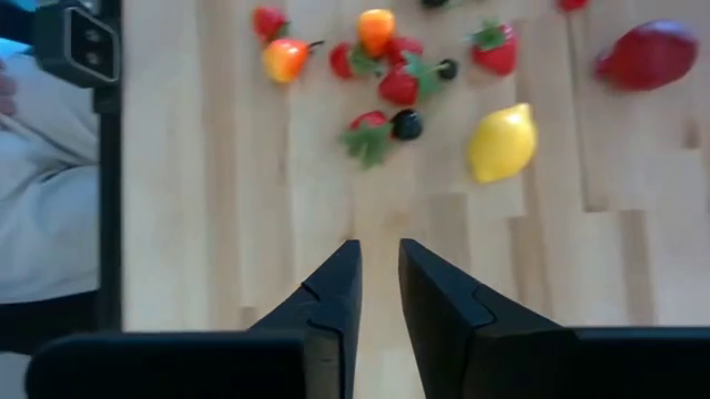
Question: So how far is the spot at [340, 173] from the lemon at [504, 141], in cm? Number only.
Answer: 12.0

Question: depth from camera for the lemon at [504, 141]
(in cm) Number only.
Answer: 24.1

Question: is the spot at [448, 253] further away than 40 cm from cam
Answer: No

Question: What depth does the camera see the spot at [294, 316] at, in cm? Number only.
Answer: 6.2

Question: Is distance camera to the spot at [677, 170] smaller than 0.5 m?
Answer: Yes

